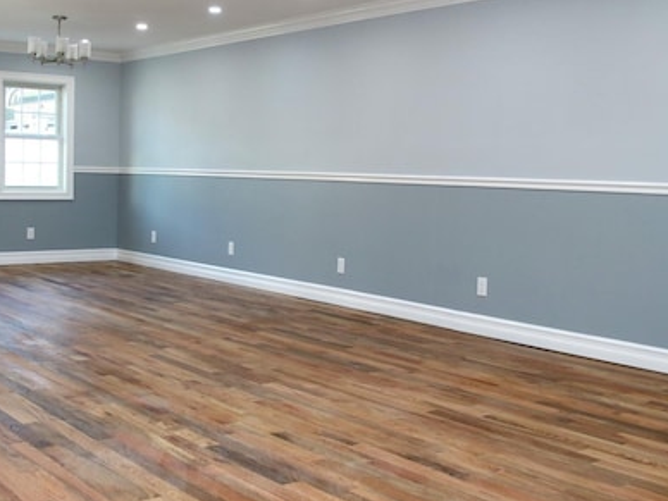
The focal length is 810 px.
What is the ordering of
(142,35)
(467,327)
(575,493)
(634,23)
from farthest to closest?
(142,35) > (467,327) > (634,23) > (575,493)

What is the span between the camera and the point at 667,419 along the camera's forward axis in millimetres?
4006

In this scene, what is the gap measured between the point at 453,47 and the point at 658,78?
5.21 feet

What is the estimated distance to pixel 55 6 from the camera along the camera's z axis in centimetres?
674

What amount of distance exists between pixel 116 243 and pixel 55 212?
0.86 m

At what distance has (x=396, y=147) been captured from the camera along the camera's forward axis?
647cm

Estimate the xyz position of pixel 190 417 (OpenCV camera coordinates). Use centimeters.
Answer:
(-66, 77, 370)

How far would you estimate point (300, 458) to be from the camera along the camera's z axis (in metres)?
3.24

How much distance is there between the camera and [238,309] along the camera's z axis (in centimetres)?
662

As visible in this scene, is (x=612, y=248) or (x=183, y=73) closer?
(x=612, y=248)

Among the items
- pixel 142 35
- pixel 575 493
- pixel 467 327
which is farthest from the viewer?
pixel 142 35

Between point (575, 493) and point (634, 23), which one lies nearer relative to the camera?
point (575, 493)

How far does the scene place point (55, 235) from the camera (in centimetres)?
938

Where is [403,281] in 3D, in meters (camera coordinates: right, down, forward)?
(0.54, 0.24, 6.41)

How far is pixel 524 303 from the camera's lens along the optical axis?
5.64 meters

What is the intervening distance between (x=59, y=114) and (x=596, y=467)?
7911 mm

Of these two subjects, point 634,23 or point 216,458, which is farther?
point 634,23

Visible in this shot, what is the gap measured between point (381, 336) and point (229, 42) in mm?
3839

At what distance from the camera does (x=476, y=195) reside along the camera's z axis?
19.4 feet

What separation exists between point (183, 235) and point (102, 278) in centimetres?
103

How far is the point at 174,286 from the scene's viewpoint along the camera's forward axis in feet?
25.4

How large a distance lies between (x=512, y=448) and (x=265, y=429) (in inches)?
41.5

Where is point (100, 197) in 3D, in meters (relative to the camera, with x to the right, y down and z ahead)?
(-2.84, -0.65, 9.71)
